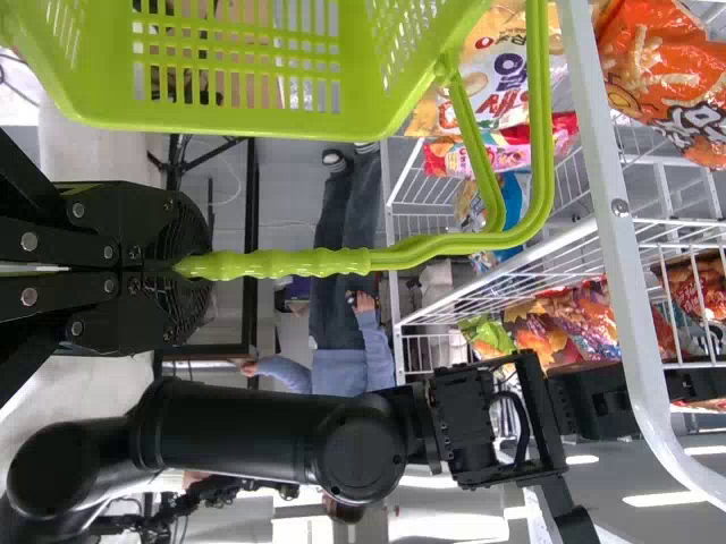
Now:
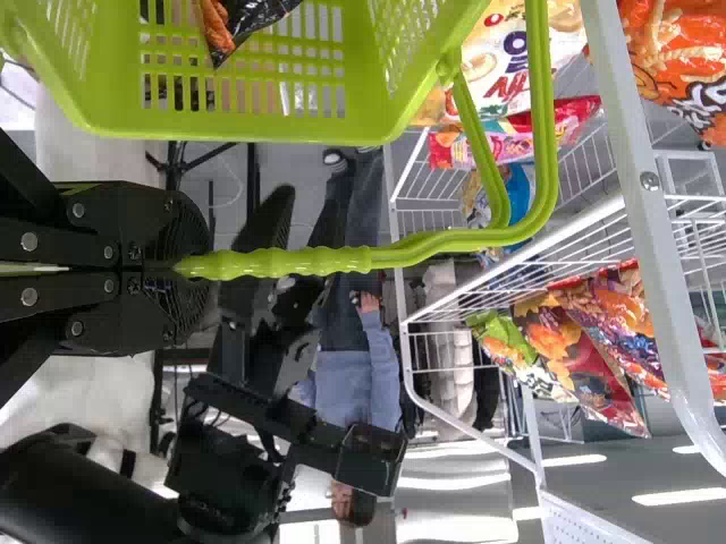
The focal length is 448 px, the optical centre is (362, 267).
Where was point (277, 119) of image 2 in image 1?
moved
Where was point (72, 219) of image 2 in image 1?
on the gripper
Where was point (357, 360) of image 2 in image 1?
[353, 359]
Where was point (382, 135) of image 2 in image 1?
moved
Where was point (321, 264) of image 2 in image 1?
moved
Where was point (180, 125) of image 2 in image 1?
moved
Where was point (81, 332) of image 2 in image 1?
on the gripper
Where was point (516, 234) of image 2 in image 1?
moved
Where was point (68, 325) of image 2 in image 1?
on the gripper
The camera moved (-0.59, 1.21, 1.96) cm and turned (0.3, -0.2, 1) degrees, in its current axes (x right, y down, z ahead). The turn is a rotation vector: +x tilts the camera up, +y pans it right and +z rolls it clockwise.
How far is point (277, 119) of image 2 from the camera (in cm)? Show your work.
Match in image 1: it moved, so can't triangulate
Depth by eye ≈ 35.4 cm
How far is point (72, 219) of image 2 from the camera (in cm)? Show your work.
Match in image 1: it moves with the camera, so can't triangulate
Depth by eye ≈ 13.3 cm
